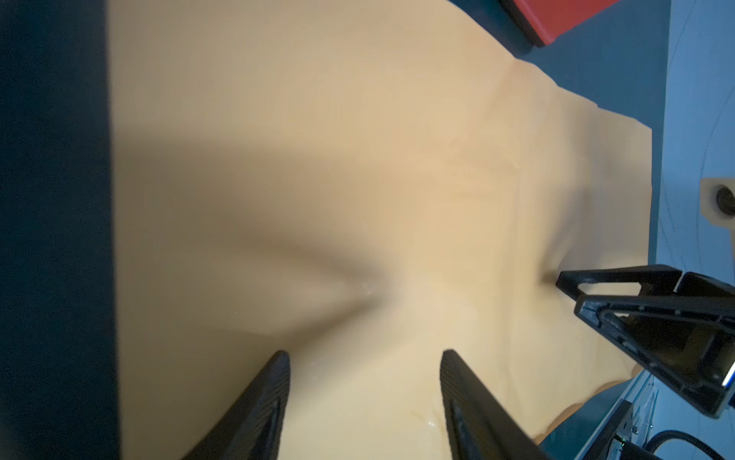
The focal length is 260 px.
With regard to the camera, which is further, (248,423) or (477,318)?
(477,318)

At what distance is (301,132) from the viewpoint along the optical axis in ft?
0.31

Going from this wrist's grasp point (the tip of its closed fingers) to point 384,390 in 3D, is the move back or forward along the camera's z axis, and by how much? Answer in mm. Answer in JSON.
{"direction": "forward", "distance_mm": 28}

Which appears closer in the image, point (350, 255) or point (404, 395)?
point (350, 255)

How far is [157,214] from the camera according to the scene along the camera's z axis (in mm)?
74

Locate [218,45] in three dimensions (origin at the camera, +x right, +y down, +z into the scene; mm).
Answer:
(-45, -51, 79)

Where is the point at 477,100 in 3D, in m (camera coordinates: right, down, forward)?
(0.064, -0.064, 0.145)

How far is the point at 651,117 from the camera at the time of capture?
375mm

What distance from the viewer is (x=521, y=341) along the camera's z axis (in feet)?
0.61

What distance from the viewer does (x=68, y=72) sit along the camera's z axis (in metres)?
0.06

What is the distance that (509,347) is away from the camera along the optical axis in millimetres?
177

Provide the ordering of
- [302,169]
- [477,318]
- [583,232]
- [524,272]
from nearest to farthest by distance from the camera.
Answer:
1. [302,169]
2. [477,318]
3. [524,272]
4. [583,232]

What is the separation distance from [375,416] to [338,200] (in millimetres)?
96

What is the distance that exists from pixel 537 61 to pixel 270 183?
0.20 meters

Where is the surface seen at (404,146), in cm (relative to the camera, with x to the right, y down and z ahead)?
(1.8, -3.2, 11.8)

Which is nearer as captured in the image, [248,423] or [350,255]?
[248,423]

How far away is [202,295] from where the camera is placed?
0.08m

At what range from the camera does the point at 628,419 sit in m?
0.36

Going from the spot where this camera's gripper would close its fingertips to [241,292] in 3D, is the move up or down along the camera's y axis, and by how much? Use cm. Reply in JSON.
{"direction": "up", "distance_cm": 2.9}

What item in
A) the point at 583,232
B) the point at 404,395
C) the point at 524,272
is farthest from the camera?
the point at 583,232

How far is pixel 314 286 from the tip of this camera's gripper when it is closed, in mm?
34

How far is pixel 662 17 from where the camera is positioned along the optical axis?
392 millimetres

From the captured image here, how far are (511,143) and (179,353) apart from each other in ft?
0.63

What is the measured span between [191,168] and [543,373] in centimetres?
27.2

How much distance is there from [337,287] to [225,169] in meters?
0.06

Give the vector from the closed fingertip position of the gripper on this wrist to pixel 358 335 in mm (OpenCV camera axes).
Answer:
(-2, -5, 19)

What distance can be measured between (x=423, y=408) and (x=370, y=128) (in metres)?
0.14
